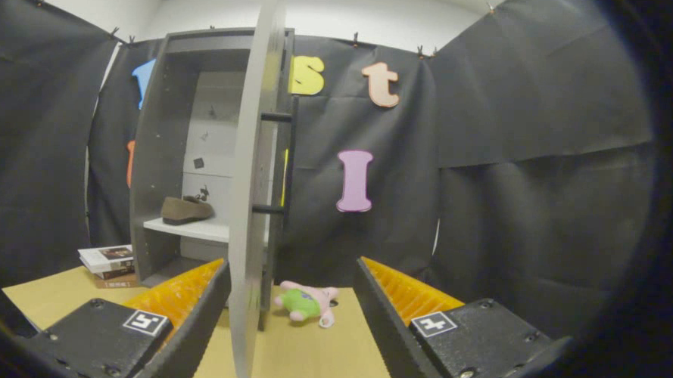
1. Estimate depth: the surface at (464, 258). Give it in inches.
37.1 inches
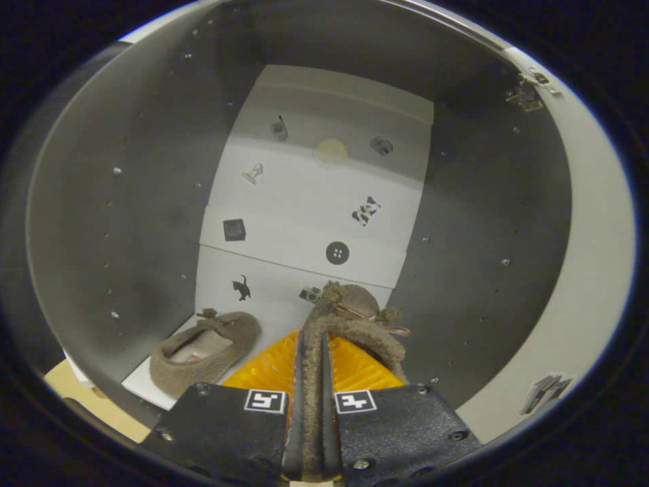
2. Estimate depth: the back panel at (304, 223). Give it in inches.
13.4 inches
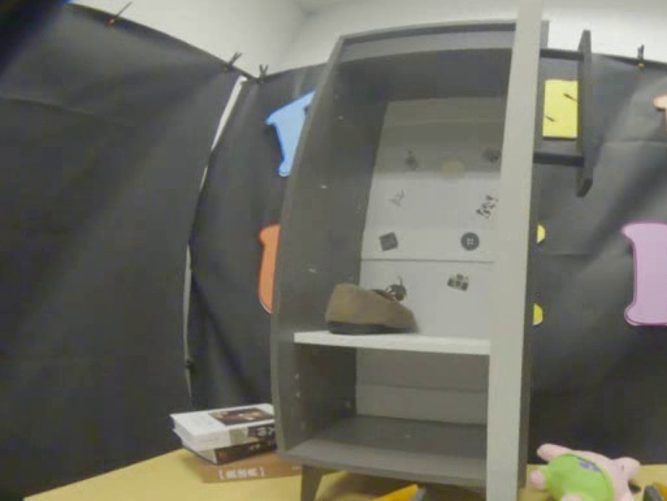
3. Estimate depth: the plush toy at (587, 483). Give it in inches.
18.4 inches
